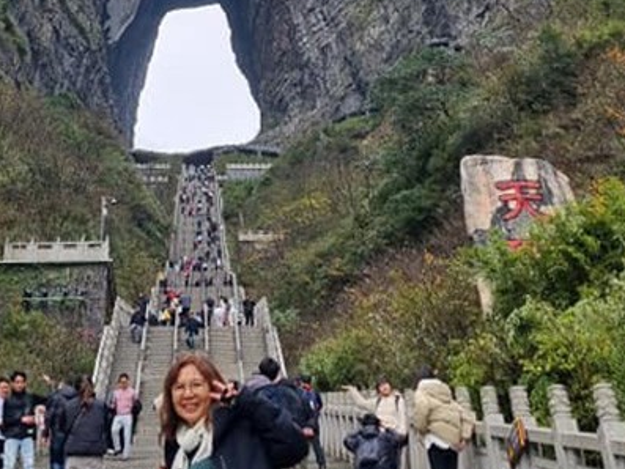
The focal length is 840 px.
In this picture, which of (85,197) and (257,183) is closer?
(85,197)

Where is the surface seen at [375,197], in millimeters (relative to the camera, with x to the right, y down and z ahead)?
(2060, -1222, 28666)

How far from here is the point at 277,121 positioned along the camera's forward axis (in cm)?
6691

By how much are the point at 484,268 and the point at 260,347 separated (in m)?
13.0

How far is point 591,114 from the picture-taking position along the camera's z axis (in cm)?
2137

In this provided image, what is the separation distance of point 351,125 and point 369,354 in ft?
115

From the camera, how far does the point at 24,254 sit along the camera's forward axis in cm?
2472

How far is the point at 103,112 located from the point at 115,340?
42.7 m

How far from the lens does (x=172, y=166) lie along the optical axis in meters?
61.0

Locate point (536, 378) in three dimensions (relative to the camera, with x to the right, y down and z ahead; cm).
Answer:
(194, 127, 761)

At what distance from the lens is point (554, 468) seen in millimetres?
5500

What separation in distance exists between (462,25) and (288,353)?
26.6 m

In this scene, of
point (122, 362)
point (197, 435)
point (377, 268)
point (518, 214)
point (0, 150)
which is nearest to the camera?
point (197, 435)

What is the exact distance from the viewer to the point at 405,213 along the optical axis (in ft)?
82.1

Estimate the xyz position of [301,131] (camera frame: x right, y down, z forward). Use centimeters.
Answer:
(-86, -737, 6112)

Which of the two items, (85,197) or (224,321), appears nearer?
(224,321)

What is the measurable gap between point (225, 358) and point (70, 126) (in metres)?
24.1

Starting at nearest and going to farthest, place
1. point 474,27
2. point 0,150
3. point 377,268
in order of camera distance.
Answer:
point 377,268, point 0,150, point 474,27

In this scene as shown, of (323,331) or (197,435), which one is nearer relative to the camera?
(197,435)

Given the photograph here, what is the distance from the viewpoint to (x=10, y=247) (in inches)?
969

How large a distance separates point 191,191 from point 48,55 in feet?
39.9

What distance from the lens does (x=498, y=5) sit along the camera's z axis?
43.0 metres

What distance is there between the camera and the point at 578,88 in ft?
76.8
